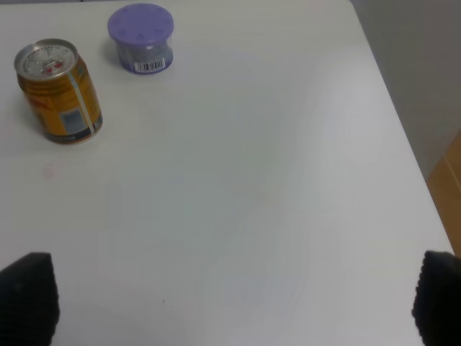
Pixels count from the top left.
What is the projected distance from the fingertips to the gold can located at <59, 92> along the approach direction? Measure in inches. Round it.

About 12 inches

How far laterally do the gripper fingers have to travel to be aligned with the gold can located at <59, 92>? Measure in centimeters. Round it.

16 centimeters to the left

